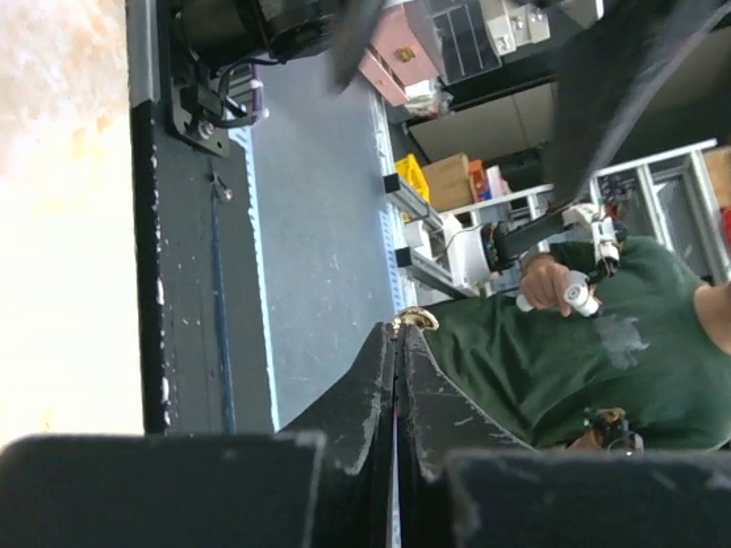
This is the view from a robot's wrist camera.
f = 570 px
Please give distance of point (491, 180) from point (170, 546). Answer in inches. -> Roughly 163 inches in a straight line.
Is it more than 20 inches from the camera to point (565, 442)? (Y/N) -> Y
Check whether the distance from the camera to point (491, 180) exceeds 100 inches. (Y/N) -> Y
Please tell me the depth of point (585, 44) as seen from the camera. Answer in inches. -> I'd estimate 8 inches.
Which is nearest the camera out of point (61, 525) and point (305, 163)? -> Point (61, 525), I think.
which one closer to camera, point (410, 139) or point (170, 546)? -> Point (170, 546) is closer to the camera.
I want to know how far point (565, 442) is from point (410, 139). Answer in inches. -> About 143 inches, straight-line.
